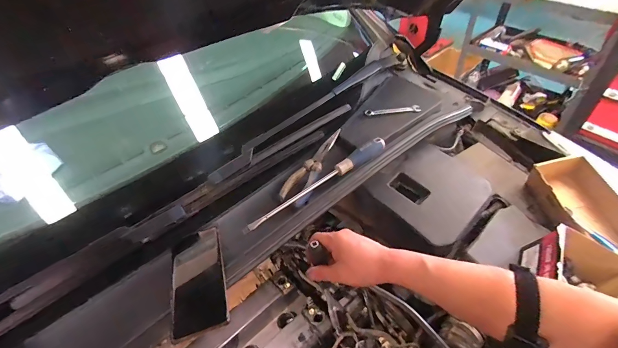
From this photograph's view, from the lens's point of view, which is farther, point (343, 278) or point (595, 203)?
point (595, 203)

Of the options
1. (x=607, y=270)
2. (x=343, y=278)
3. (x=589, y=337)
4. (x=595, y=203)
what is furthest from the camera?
(x=595, y=203)

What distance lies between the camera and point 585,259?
53.2cm

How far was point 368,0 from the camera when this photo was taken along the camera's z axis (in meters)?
0.97

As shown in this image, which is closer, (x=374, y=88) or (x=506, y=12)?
(x=374, y=88)

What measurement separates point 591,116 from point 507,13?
3.159 feet

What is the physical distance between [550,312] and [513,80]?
2381mm

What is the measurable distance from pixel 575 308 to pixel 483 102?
2.231 feet

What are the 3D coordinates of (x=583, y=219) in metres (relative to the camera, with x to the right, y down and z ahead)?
(0.583, 0.097, 0.664)

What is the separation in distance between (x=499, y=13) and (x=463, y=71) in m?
0.45

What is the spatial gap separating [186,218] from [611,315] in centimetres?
53.8

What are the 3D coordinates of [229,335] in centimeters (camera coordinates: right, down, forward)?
(-15.0, 30.7, 59.3)

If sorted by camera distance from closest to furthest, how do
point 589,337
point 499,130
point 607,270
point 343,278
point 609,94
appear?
1. point 589,337
2. point 343,278
3. point 607,270
4. point 499,130
5. point 609,94

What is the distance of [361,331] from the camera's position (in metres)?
0.56

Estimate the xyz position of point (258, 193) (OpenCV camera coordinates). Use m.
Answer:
(-0.093, 0.036, 0.574)

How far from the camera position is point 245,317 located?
0.61 meters

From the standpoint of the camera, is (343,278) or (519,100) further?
(519,100)

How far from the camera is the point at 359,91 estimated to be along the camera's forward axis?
2.657ft

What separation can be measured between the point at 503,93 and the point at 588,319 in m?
2.22

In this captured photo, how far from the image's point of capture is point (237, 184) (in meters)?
0.55

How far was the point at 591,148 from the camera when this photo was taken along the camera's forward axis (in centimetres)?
176.1

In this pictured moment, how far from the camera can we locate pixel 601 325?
0.29m

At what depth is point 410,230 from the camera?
62.6 centimetres
